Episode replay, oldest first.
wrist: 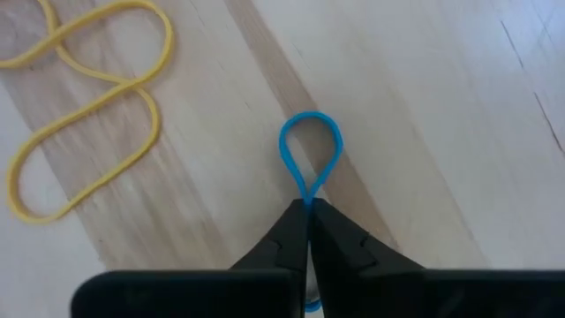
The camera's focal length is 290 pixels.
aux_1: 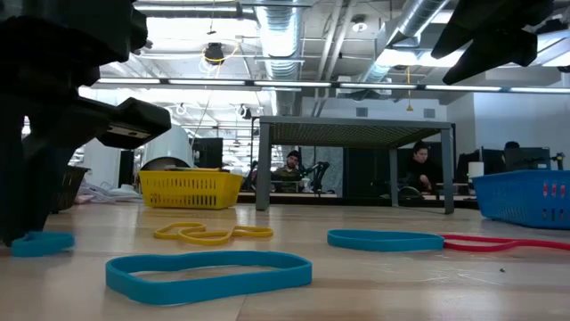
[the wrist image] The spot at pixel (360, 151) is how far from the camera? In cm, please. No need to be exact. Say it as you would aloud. Eleven centimetres
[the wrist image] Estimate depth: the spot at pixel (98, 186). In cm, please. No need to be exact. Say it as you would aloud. Eleven centimetres
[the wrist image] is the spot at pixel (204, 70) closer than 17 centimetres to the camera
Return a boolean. True
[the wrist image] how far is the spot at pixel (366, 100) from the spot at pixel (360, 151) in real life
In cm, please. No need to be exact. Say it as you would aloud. Two centimetres
